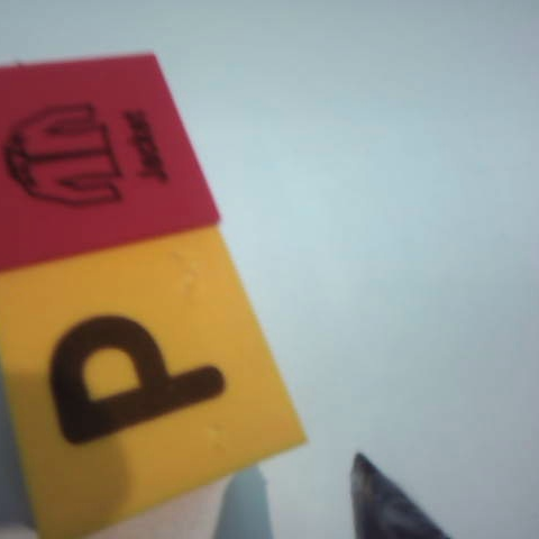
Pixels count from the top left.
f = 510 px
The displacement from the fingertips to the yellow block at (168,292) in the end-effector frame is 0 cm to the right, 2 cm up and 3 cm forward.
